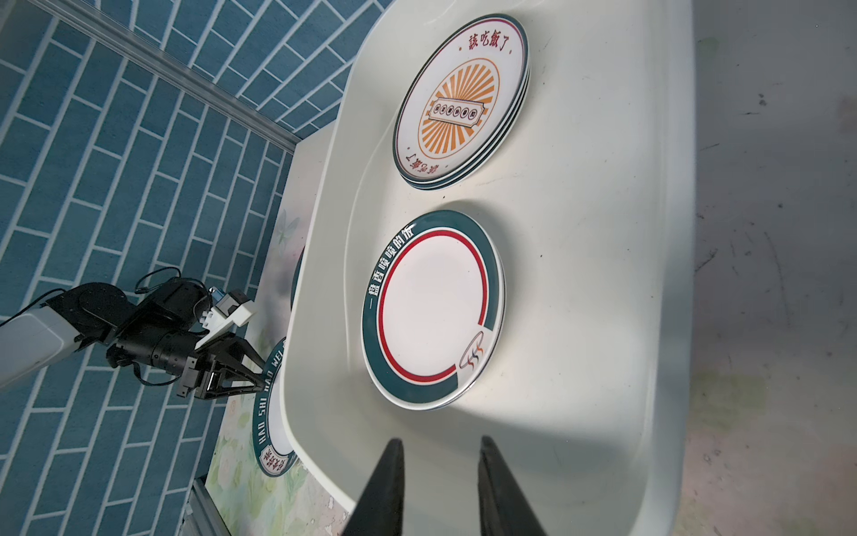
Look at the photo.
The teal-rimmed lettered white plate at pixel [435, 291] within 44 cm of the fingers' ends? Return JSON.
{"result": true}
